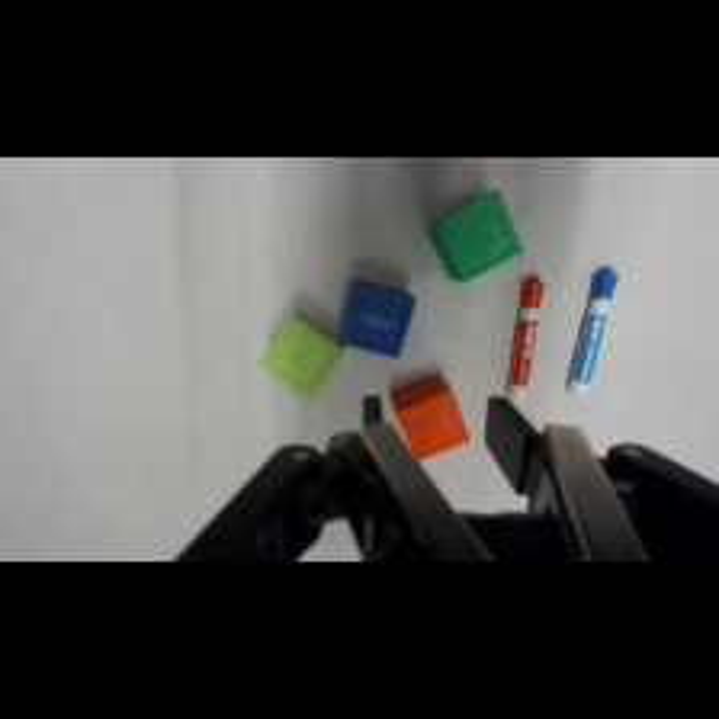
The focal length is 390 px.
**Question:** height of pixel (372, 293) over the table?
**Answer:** ~49 mm

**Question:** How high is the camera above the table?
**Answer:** ~390 mm

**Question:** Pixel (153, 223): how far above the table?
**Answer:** ~0 mm

